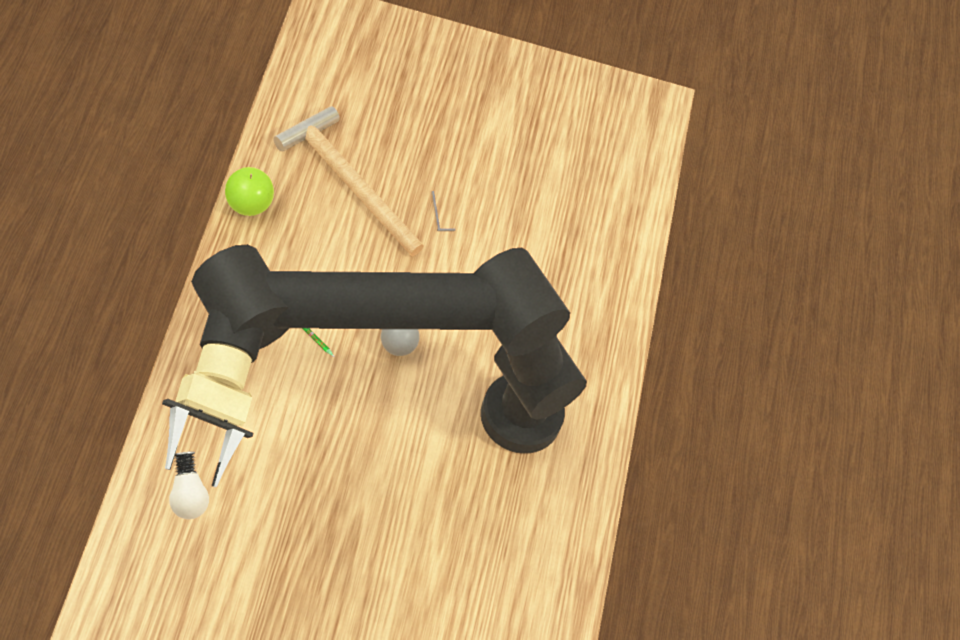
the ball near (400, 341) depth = 8 feet.
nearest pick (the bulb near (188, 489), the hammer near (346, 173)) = The bulb.
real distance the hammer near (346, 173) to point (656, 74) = 5 feet.
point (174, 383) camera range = 7 feet.
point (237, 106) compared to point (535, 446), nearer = Point (535, 446).
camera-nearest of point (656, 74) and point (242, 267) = Point (242, 267).
